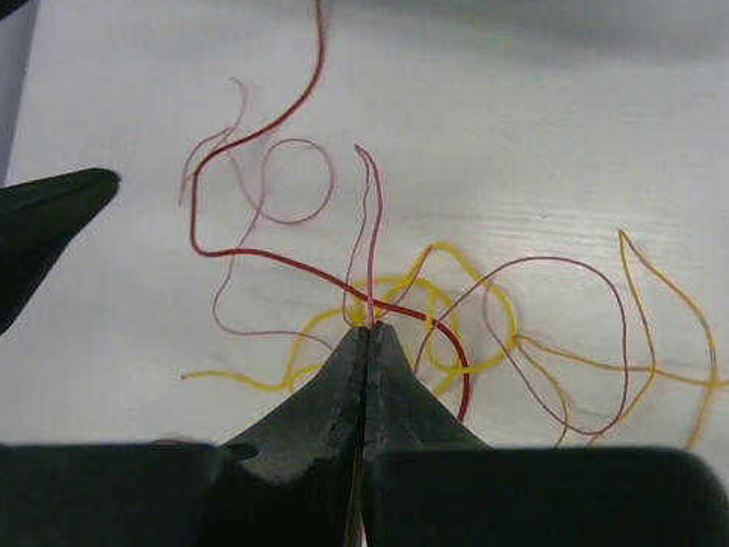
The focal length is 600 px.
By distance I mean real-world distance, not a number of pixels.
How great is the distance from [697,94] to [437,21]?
0.153 m

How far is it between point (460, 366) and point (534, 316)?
0.048 m

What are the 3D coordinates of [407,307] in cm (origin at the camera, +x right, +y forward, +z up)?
(2.5, 34.0, -1.9)

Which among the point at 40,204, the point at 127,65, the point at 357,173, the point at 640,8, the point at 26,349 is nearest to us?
the point at 40,204

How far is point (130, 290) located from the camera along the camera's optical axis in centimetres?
48.4

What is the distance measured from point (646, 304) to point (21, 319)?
0.546 meters

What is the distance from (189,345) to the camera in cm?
44.0

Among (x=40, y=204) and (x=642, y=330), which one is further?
(x=642, y=330)

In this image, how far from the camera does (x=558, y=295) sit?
0.961ft

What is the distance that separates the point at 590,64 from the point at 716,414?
177 mm

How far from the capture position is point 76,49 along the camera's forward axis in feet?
1.868

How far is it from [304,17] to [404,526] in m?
0.423

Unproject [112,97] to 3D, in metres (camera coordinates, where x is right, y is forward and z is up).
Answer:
(-0.219, 0.526, 0.154)

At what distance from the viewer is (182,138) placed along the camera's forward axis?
1.534 feet

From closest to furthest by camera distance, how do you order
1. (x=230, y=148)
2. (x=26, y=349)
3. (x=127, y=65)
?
(x=230, y=148) < (x=127, y=65) < (x=26, y=349)

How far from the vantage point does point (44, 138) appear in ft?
1.920

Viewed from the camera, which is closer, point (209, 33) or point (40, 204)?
point (40, 204)

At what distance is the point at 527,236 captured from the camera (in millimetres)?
305

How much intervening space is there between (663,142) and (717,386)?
113 millimetres

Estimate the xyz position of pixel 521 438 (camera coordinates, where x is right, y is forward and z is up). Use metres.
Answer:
(0.079, 0.298, -0.083)

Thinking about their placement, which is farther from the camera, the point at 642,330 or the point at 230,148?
the point at 230,148

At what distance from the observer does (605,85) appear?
0.289 metres

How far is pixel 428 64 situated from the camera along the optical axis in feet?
1.143
